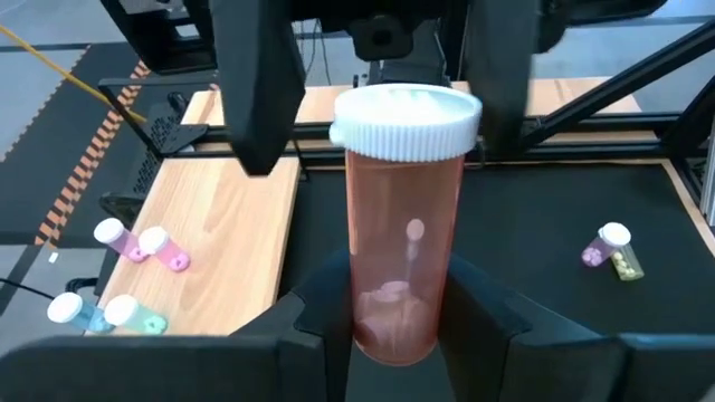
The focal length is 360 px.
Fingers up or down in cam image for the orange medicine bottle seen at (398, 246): up
